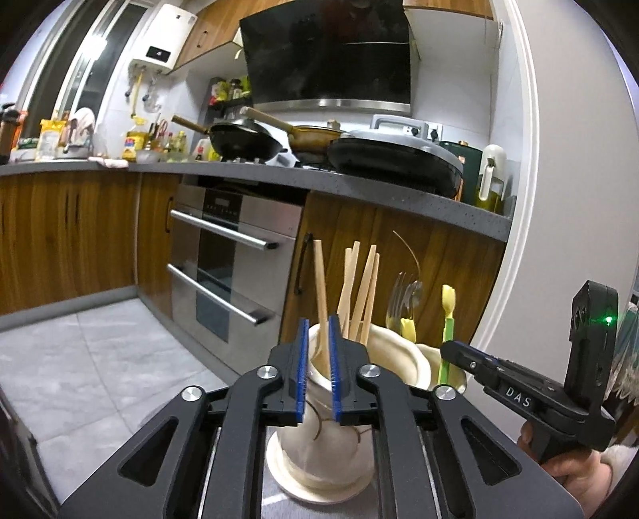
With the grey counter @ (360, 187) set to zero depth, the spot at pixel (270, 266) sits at 6.6 inches.
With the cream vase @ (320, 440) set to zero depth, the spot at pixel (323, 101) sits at 35.2 inches.
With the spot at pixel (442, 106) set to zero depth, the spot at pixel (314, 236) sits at -10.0 inches.
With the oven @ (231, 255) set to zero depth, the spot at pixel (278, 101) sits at 16.3 inches.
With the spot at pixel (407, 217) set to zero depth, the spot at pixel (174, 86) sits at 30.1 inches.
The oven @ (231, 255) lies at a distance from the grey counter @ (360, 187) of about 17.0 inches.
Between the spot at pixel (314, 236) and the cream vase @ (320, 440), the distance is 18.5 inches.
